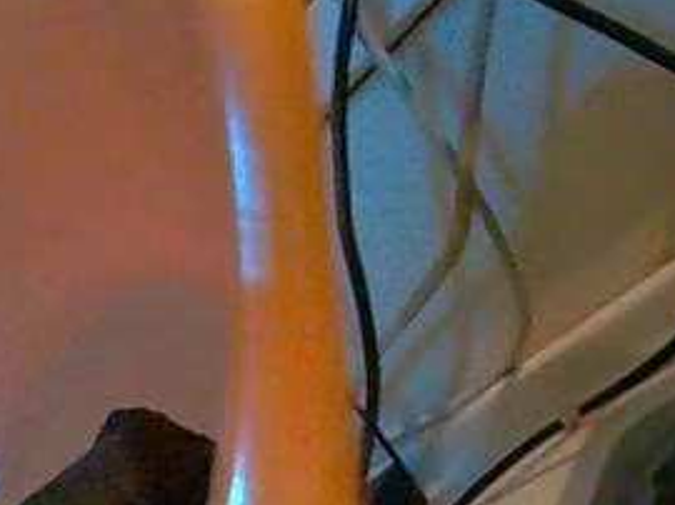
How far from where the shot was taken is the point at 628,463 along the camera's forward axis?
397 mm

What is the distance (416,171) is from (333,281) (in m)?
0.421

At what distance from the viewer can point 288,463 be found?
0.061m

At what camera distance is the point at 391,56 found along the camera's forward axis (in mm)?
463

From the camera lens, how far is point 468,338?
0.517 metres

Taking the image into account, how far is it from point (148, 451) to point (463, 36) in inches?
15.23

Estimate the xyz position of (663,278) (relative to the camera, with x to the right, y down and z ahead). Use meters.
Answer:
(0.155, 0.012, 0.463)

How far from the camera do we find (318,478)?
61mm

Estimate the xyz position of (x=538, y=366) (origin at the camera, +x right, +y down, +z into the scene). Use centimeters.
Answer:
(10.4, 5.8, 50.2)

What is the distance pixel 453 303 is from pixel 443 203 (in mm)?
55

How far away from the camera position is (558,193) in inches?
18.38

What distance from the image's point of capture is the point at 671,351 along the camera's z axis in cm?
45.6

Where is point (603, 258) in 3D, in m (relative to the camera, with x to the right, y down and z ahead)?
(0.128, 0.003, 0.473)

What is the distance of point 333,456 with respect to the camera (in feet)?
0.204

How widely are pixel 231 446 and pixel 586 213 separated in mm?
424

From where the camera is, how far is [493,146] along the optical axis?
46.7 centimetres

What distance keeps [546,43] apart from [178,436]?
37.9cm
